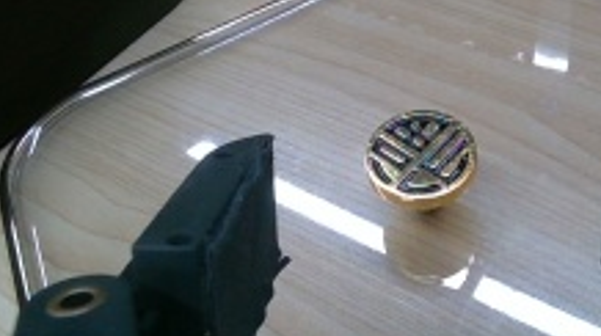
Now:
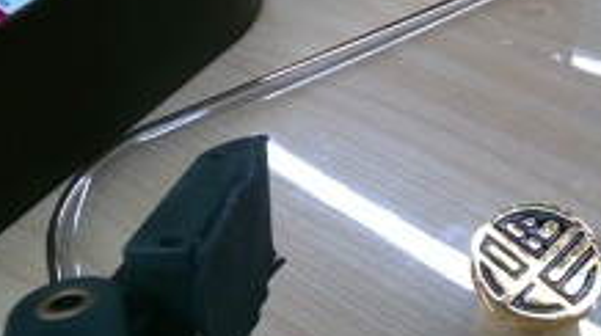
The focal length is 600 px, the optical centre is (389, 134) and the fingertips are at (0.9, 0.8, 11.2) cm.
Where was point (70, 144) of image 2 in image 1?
[18, 101]
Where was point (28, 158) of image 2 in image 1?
out of view
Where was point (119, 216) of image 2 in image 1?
[65, 163]
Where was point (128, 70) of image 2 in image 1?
[66, 34]
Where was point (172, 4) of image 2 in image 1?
out of view
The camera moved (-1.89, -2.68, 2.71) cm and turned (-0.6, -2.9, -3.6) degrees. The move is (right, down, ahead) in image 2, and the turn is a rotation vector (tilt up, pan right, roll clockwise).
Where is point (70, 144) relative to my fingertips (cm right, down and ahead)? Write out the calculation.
Same point in image 1: (18, 101)
Lens distortion: small
Without the rotation = (18, 101) rotated by (0.6, 2.9, 3.6) degrees = (61, 74)
Parallax in y = 74 - 144 = -70 px
Pixels from centre = 74 - 134 = -60 px
Depth = (focal length * move down - pixels from centre * move ahead) / parallax = (600 * (-2.68) - (-60) * 2.71) / (-70) = (-1608 - (-162.6)) / (-70) = -1445.4 / (-70) = 20.6 cm
Right of the camera = (x - centre x) * depth / focal length = (70 - 389) * 20.6 / 600 = -11.0 cm
Down from the camera = (y - centre y) * depth / focal length = (144 - 134) * 20.6 / 600 = 0.3 cm
From the fingertips = (right, down, depth) - fingertips = (-11.0, 0.3, 20.6) - (0.9, 0.8, 11.2) = (-11.9, -0.5, 9.4) cm
Between the fingers? no
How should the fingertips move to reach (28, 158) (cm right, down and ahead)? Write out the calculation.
Same point in image 1: out of view, so can't triangulate
Depth by eye ≈ 20.4 cm
Right of the camera = (x - centre x) * depth / focal length = (28 - 389) * 20.4 / 600 = -12.3 cm
Down from the camera = (y - centre y) * depth / focal length = (158 - 134) * 20.4 / 600 = 0.8 cm
From the fingertips = (right, down, depth) - fingertips = (-12.3, 0.8, 20.4) - (0.9, 0.8, 11.2) = (-13.2, 0.0, 9.2) cm
Between the fingers? no
